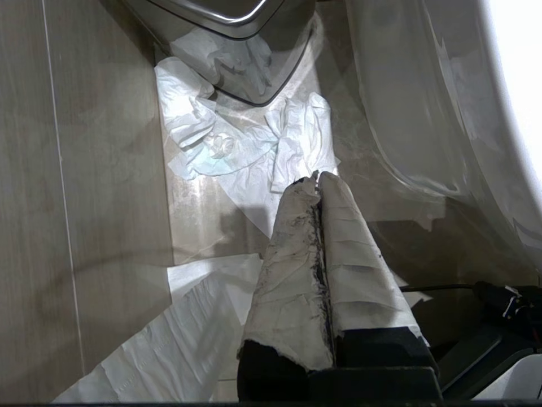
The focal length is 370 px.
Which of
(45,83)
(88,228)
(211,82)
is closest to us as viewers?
(45,83)

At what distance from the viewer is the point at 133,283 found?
0.485m

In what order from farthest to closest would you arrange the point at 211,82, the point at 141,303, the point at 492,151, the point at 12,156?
1. the point at 211,82
2. the point at 141,303
3. the point at 12,156
4. the point at 492,151

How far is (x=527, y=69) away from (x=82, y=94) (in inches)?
15.61

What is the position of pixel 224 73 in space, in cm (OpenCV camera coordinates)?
(-7.0, -19.9, 57.8)

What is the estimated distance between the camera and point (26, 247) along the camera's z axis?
0.303 m

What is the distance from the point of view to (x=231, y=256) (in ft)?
2.060

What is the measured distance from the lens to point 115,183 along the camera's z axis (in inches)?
18.03

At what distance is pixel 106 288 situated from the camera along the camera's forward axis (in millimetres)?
421

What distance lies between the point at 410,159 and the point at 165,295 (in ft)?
1.463

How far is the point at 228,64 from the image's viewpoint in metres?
0.559

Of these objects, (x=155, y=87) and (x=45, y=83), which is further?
(x=155, y=87)

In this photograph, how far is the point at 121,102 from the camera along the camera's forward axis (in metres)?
0.493

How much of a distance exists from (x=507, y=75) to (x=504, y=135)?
3.0 centimetres

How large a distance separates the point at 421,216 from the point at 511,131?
0.446 m

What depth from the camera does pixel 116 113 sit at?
0.476 m

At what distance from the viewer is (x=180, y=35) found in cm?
49.0

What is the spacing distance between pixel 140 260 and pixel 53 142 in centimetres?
21.3

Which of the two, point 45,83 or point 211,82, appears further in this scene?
point 211,82

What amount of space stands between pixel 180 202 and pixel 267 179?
5.88 inches

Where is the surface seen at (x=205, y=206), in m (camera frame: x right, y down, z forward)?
(-0.109, 0.004, 0.628)

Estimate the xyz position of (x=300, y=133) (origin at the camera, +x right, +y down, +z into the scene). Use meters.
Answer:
(0.048, -0.114, 0.607)

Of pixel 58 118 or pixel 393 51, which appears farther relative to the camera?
pixel 393 51
